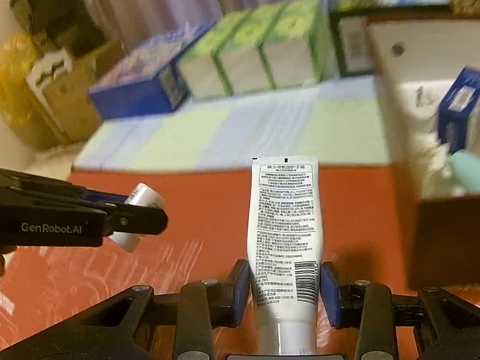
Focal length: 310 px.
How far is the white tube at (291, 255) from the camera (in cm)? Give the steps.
Physical size ≈ 3.6 cm
Edges: (247, 255), (321, 255)
Size in pixels = 321 − 247 = 74 px
Depth = focal length × physical size ÷ size in pixels = 310 × 3.6 ÷ 74 = 15.1 cm
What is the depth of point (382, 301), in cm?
8.3
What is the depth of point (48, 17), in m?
1.26
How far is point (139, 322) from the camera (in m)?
0.07
